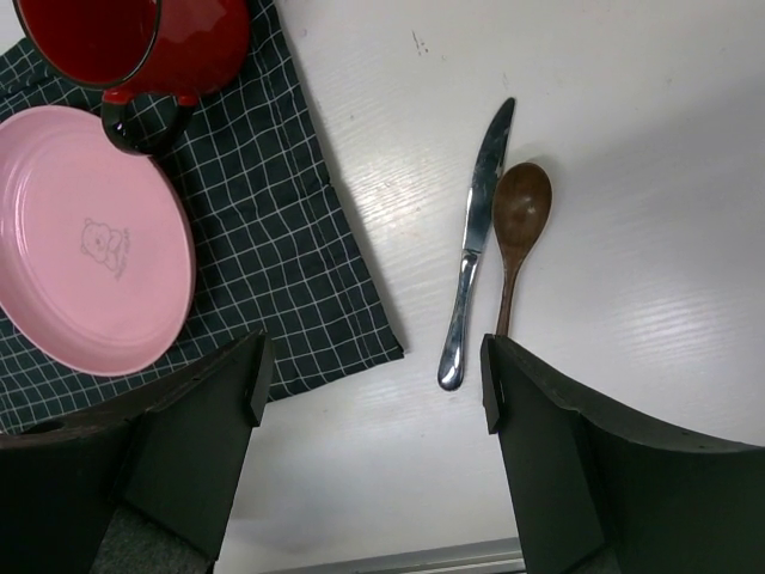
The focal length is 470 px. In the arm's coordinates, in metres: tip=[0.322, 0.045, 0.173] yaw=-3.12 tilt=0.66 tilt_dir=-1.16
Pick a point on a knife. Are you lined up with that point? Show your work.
Knife: pixel (475, 245)
Where the gripper would land if lowered straight down: (457, 251)
Offset right in the picture ≈ 0.010 m
Offset up in the picture ≈ 0.005 m
Picture right, in the arm's axes = (cos(yaw), sin(yaw)) = (cos(-3.12), sin(-3.12)) = (-1.000, -0.022)
Picture up, in the arm's axes = (-sin(yaw), cos(yaw)) = (0.022, -1.000)
Move = offset right * picture right + offset up * picture up = 0.010 * (-1.000, -0.022) + 0.005 * (0.022, -1.000) = (-0.010, -0.005) m
Goal = tip + move = (0.322, 0.045) + (-0.010, -0.005) = (0.312, 0.040) m
Distance to move = sqrt((-0.010)^2 + (-0.005)^2) = 0.011 m
Lined up (within 0.02 m)? 0.011 < 0.02, so yes
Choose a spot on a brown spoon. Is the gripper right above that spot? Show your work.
Brown spoon: pixel (514, 233)
Where the gripper would land if lowered straight down: (457, 251)
Offset right in the picture ≈ 0.034 m
Offset up in the picture ≈ 0.015 m
Picture right, in the arm's axes = (cos(yaw), sin(yaw)) = (cos(-3.12), sin(-3.12)) = (-1.000, -0.022)
Picture up, in the arm's axes = (-sin(yaw), cos(yaw)) = (0.022, -1.000)
Move = offset right * picture right + offset up * picture up = 0.034 * (-1.000, -0.022) + 0.015 * (0.022, -1.000) = (-0.034, -0.016) m
Goal = tip + move = (0.322, 0.045) + (-0.034, -0.016) = (0.288, 0.029) m
Distance to move = sqrt((-0.034)^2 + (-0.016)^2) = 0.038 m
Lined up (within 0.02 m)? 0.038 >= 0.02, so no
